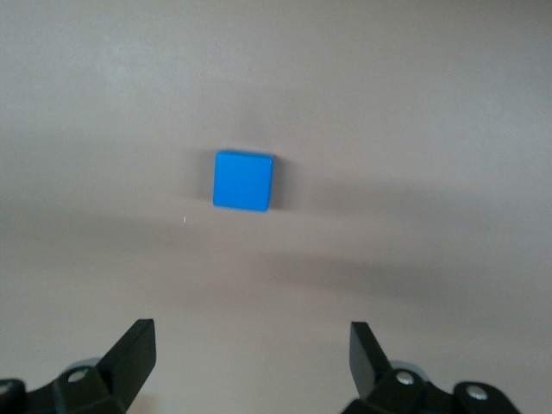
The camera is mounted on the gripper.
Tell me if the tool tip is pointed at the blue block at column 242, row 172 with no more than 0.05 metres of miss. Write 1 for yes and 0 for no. 0
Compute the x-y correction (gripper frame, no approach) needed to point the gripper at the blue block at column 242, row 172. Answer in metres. It's 0.019 metres to the left and 0.075 metres up in the gripper's frame.
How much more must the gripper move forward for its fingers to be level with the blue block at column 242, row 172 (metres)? It's 0.141 metres.
